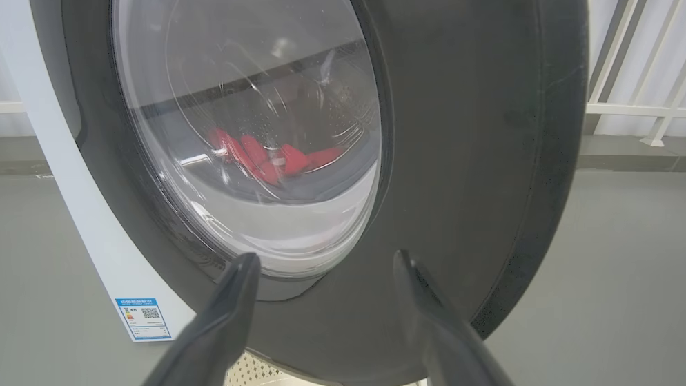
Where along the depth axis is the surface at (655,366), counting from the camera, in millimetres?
622 millimetres.

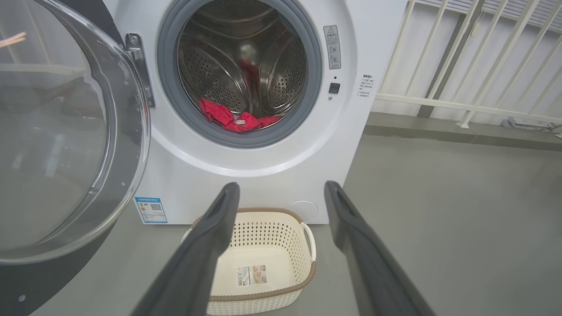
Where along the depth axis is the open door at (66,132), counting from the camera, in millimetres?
282 millimetres.

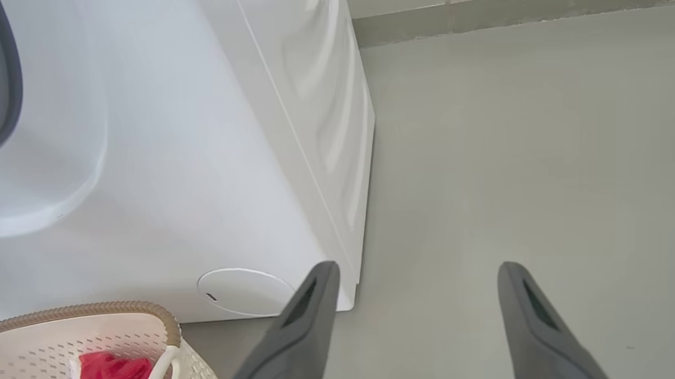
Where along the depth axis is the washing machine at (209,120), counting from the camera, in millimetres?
322 millimetres.

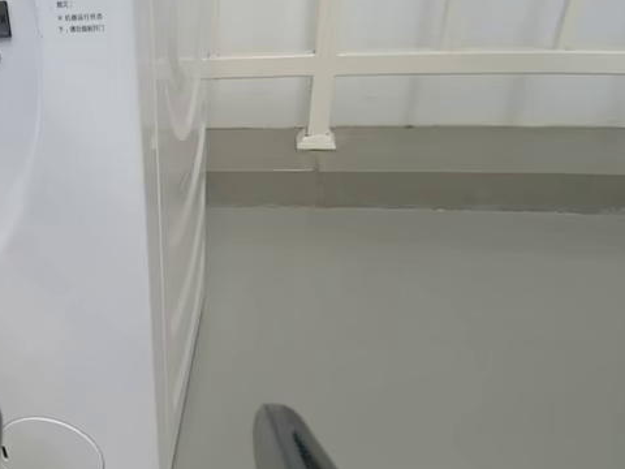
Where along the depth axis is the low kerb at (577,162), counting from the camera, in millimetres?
1379 millimetres.

